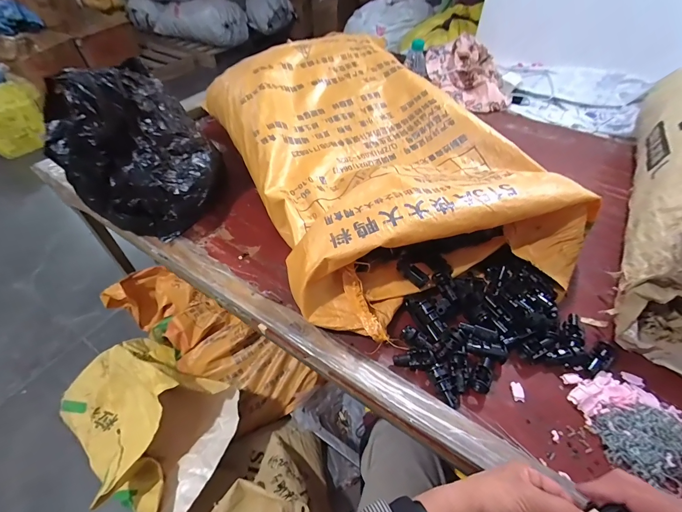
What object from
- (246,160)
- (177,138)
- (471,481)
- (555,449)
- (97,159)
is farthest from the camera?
(246,160)

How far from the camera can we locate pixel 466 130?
64.1 cm

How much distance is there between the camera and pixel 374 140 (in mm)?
695

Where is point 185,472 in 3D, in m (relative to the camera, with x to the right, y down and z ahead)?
(-0.328, 0.458, 0.688)

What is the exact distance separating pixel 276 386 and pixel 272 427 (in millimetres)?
120

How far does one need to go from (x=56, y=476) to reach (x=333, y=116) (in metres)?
1.270

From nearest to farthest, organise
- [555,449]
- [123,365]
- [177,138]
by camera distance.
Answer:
[555,449]
[177,138]
[123,365]

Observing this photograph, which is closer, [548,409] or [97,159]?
[548,409]

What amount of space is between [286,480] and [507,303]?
61.5 centimetres

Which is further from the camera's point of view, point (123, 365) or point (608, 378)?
point (123, 365)

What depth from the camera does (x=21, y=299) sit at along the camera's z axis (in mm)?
1326

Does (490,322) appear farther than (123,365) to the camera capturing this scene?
No

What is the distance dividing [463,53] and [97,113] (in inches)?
38.29

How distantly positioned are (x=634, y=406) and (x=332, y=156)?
0.602 metres

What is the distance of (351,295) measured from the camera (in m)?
0.490

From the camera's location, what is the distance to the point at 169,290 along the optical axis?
0.991m

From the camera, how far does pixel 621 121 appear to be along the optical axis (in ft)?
3.072

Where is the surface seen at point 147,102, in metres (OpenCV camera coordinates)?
(-0.308, -0.244, 0.519)

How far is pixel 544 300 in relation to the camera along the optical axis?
0.474 metres

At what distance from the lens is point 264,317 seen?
491mm

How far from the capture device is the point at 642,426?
39.4 centimetres

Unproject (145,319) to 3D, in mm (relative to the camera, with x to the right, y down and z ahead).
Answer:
(-625, 202, 1040)

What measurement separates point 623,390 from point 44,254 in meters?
1.991
